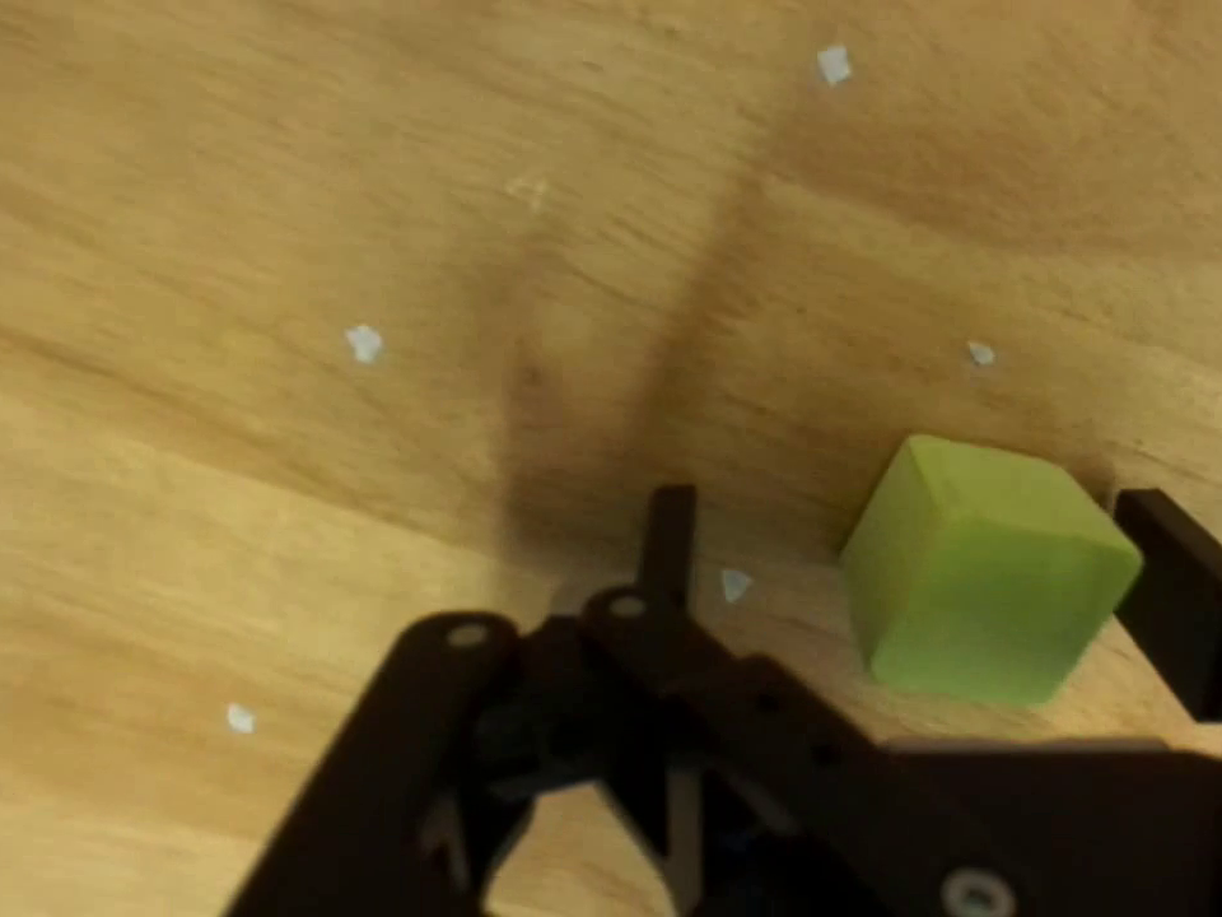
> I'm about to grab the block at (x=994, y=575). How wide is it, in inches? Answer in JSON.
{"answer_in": 1.6}
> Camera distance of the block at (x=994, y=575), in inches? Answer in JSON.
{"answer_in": 5.3}
